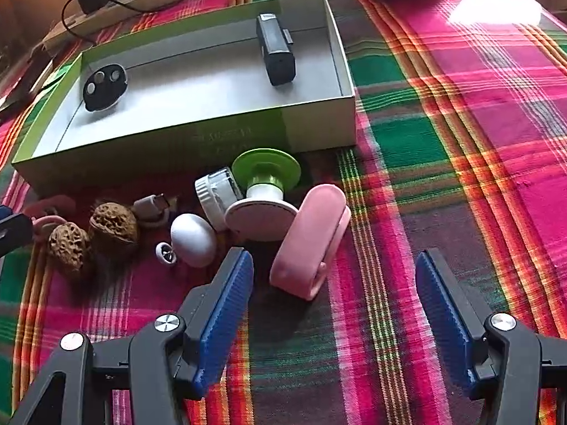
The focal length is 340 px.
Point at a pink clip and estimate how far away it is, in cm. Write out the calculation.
Location: (311, 244)
Opposite edges: (288, 292), (337, 187)
Size in pixels = sqrt((337 - 288)^2 + (292 - 187)^2) = 116 px
Actual size: about 4.8 cm
Distance = focal length * actual size / size in pixels = 340 * 4.8 / 116 = 14.1 cm
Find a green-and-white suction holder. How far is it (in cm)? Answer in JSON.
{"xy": [265, 180], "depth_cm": 15.2}
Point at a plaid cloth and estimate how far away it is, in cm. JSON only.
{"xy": [528, 141], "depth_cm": 18.5}
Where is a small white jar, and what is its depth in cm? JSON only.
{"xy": [218, 192], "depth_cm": 14.8}
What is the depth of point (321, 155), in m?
0.189
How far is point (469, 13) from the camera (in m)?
0.300
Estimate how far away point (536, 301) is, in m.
0.125
